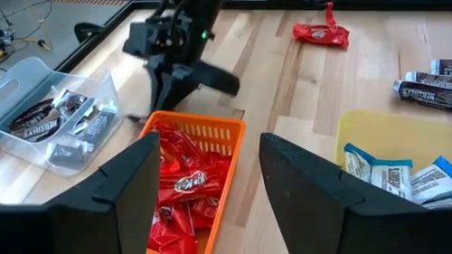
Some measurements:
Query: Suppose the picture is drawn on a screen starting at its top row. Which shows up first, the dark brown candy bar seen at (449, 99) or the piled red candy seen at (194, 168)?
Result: the dark brown candy bar
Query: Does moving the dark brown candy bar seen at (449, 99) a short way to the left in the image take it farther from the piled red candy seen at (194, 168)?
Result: no
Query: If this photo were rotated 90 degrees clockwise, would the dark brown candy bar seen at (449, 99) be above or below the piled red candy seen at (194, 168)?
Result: below
